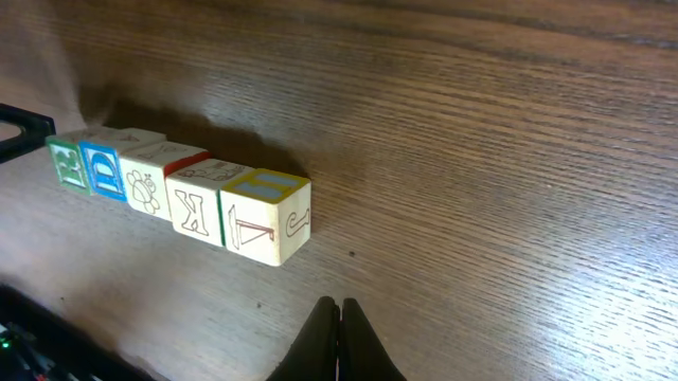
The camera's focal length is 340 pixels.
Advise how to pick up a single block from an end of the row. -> Grip it gently by two opposite sides and lift straight up so its neighbour isn't knocked.
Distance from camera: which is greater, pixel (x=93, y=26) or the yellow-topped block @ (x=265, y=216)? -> pixel (x=93, y=26)
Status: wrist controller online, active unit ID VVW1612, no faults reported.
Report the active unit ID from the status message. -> VVW1612
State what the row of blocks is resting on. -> A brown wood-grain surface
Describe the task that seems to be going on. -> Small decorated cubes seem to be getting lined up in a row.
